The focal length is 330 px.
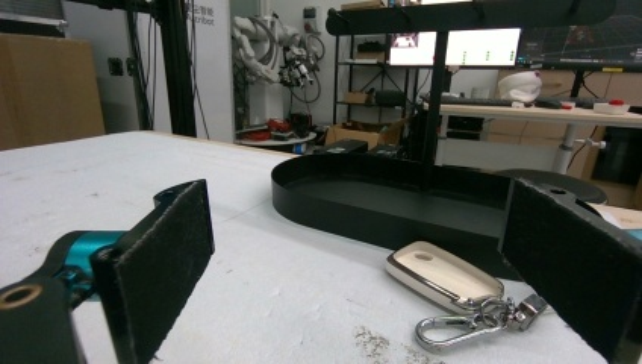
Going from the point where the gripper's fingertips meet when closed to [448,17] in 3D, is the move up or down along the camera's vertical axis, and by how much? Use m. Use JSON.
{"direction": "up", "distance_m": 0.156}

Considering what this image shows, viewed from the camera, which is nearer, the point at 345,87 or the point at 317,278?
the point at 317,278

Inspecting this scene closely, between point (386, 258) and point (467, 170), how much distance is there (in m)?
0.19

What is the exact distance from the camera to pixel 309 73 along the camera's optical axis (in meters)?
3.19

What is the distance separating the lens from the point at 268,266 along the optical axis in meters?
0.23

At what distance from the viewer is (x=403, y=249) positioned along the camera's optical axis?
9.06 inches

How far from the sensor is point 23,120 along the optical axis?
1350 mm

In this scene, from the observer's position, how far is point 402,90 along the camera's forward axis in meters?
2.81

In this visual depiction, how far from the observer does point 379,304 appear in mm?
199

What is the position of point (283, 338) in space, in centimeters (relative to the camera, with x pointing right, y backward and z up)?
(-1.9, -17.3, -8.3)

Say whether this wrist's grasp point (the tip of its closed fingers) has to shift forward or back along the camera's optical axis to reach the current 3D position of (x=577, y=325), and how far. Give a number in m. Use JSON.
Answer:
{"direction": "back", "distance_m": 0.042}

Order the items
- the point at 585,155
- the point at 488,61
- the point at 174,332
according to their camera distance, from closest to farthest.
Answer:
the point at 174,332 → the point at 488,61 → the point at 585,155

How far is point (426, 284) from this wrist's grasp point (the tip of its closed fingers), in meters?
0.12

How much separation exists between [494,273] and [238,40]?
110.00 inches

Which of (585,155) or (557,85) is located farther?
(585,155)

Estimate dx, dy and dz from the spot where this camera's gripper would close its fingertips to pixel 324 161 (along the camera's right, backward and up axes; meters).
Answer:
(-0.003, -0.299, 0.032)

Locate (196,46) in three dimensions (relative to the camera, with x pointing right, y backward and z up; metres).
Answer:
(-0.750, -1.974, 0.814)

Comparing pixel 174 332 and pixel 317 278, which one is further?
pixel 317 278

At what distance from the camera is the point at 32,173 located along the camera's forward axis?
1.366ft

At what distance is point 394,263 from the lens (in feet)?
0.72

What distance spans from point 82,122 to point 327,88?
6.864 ft

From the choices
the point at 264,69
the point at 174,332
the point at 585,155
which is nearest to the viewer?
the point at 174,332

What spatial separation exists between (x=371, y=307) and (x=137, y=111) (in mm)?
2026

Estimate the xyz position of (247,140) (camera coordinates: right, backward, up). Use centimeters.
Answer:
(-59.5, -268.7, 33.6)

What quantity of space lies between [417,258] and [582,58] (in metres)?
1.73

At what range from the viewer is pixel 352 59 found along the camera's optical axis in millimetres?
2843

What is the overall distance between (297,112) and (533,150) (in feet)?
7.26
